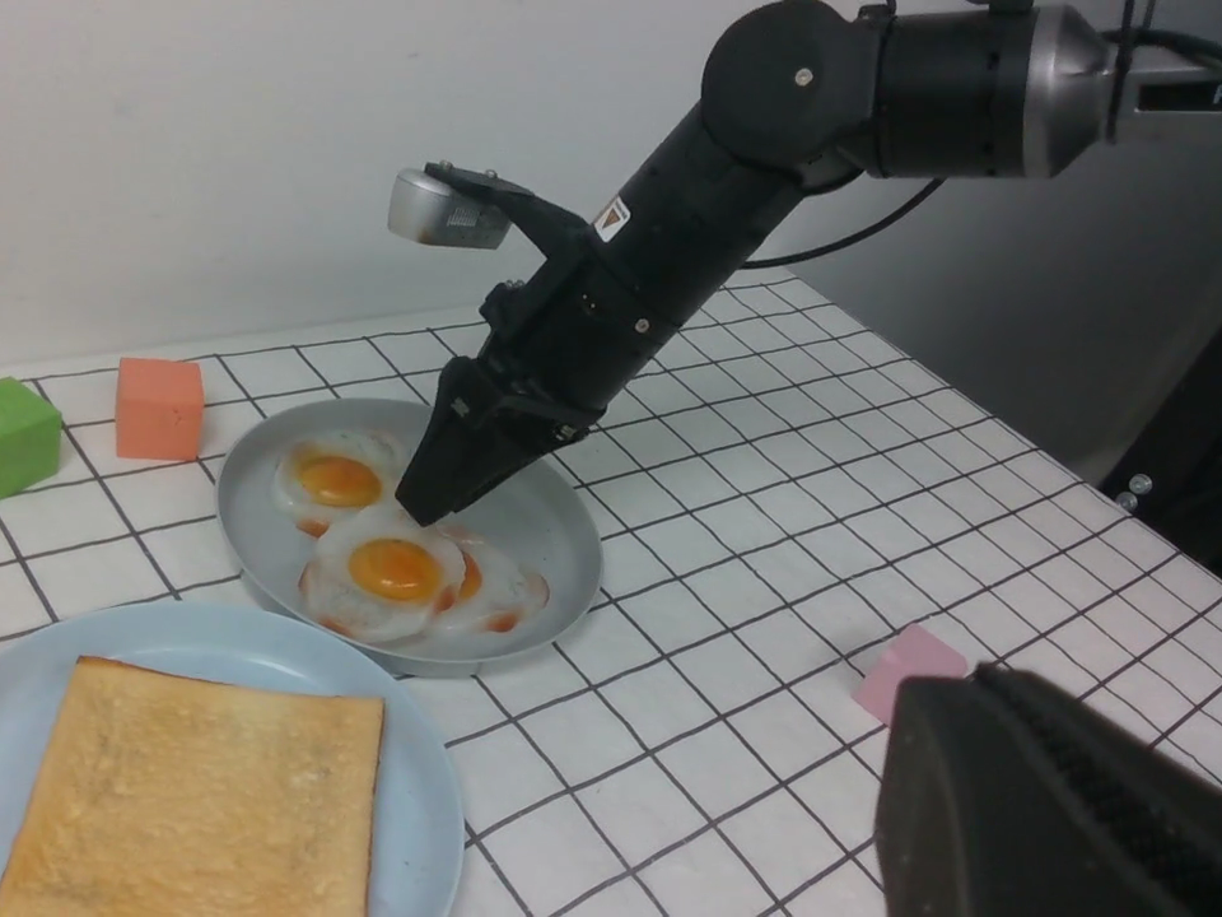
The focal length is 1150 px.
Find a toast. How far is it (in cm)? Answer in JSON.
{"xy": [203, 794], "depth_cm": 40.2}
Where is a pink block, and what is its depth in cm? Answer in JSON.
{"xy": [915, 653], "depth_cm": 60.4}
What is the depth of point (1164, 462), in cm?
88.5
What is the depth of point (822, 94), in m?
0.422
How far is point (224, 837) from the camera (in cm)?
38.9
